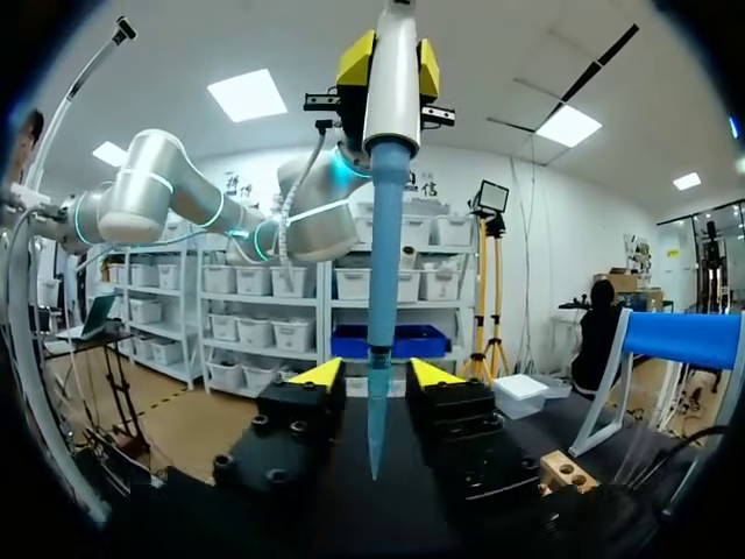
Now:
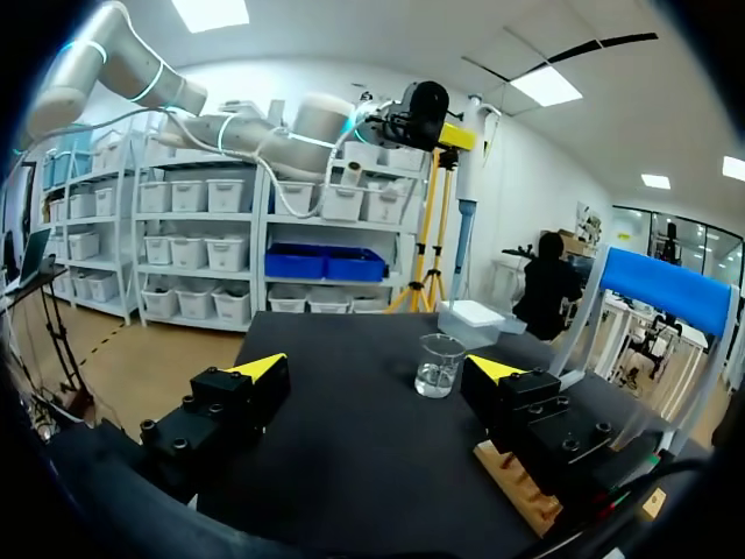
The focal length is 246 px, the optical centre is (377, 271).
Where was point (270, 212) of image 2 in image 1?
[334, 298]
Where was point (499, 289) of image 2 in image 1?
[560, 344]
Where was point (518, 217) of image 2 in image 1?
[570, 267]
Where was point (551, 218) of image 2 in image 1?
[601, 258]
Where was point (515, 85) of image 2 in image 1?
[541, 134]
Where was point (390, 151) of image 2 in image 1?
[440, 230]
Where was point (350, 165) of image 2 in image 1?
[405, 250]
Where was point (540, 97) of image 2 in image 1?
[566, 139]
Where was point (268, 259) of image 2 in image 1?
[333, 340]
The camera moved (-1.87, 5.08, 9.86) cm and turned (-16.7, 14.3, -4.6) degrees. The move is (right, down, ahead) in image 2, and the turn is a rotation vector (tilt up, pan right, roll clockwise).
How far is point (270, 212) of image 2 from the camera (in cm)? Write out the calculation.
In image 1: (334, 298)
Lens distortion: too large to triangulate
Depth ~ 158.6 cm
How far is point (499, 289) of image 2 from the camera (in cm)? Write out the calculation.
In image 1: (560, 344)
Lens distortion: too large to triangulate
Depth ~ 280.1 cm
